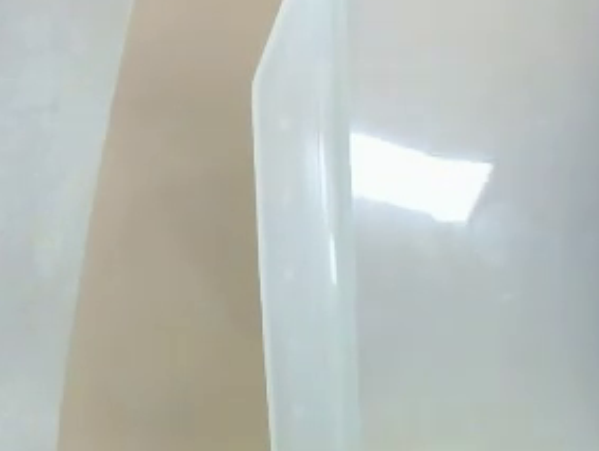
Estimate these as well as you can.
**Question:** Give the depth of the surface at <477, 62> relative to the camera. Give it in centimetres. Use a full sentence.
**Answer:** Along the camera's viewing axis, the surface at <477, 62> is 20.4 cm out.

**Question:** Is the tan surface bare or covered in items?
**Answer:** The visible tan surface is bare.

**Question:** What depth would a depth sensor at the camera report for the spot at <312, 325>, in centimetres? Use a full sentence.
**Answer:** Measured from the camera, the spot at <312, 325> is 11.5 cm away.

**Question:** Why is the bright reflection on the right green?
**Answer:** The bright reflection on the right is white, not green.

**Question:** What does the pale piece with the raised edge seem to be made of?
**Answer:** It seems to be made of smooth, glossy plastic.

